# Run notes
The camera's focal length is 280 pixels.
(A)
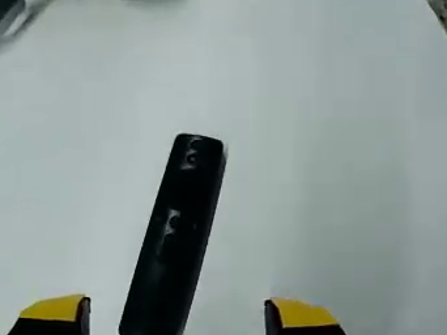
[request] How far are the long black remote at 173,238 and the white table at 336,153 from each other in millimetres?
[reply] 144
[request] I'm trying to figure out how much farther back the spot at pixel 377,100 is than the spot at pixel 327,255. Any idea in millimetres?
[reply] 58
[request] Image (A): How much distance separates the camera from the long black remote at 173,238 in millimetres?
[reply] 174
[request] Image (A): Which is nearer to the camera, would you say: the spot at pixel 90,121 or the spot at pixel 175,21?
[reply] spot at pixel 90,121
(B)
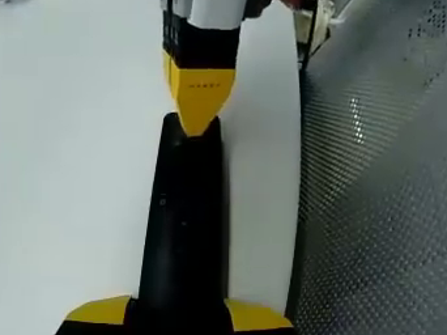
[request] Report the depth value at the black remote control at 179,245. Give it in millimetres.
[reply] 119
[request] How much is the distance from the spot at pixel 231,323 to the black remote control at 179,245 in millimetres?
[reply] 44
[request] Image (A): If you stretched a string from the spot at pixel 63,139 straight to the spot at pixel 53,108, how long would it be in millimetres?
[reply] 44
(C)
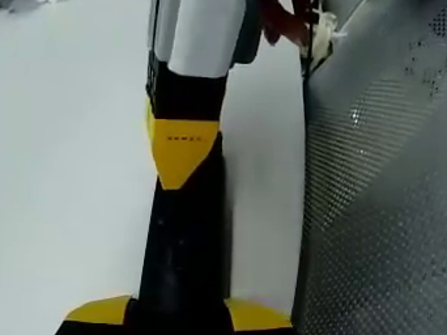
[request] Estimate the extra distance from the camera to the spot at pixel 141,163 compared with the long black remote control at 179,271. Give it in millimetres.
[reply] 50
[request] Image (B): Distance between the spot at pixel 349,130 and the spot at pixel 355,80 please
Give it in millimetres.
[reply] 41
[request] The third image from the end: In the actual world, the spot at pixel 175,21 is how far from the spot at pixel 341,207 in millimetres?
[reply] 253
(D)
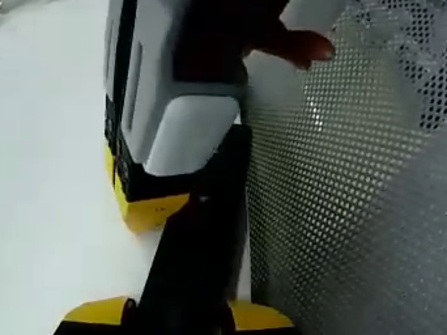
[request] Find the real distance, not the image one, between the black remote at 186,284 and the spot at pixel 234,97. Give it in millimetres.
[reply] 86
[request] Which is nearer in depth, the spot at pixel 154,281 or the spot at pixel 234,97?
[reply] spot at pixel 234,97
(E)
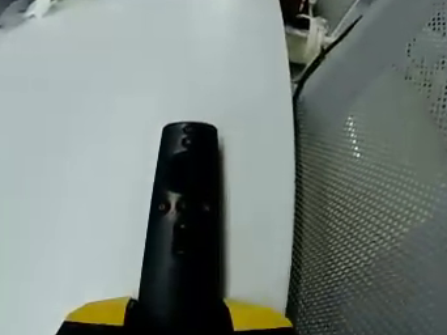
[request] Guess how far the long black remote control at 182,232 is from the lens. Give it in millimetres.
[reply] 121
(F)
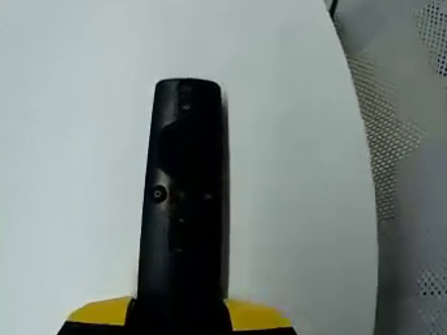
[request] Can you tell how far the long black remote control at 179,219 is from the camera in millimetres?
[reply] 115
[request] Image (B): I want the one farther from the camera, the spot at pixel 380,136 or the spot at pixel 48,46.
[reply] spot at pixel 48,46
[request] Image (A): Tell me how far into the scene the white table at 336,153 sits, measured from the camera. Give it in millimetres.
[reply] 215
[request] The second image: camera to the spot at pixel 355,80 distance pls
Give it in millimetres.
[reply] 178
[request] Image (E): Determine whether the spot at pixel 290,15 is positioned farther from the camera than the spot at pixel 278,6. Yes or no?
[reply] Yes.
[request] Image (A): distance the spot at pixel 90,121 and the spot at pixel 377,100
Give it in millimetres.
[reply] 274
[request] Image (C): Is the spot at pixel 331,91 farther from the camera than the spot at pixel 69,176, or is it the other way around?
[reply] spot at pixel 331,91
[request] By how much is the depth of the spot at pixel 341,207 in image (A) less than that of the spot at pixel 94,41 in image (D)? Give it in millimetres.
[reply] 75
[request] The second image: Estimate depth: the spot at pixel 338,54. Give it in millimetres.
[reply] 202
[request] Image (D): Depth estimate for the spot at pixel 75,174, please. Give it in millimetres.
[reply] 161
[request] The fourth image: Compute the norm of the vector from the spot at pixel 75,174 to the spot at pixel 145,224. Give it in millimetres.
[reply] 74
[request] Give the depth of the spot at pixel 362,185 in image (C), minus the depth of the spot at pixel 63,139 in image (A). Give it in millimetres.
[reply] -68
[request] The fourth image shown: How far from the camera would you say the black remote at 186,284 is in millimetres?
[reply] 113
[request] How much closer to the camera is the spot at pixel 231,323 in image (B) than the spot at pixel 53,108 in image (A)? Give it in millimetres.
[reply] 139
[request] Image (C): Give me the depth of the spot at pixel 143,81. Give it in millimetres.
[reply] 224
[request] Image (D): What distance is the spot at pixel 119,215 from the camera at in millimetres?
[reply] 149
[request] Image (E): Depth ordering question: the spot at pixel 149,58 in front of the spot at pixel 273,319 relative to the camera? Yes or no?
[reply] No.
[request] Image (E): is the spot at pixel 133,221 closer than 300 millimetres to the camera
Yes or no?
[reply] Yes.
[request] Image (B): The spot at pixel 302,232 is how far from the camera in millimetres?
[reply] 158
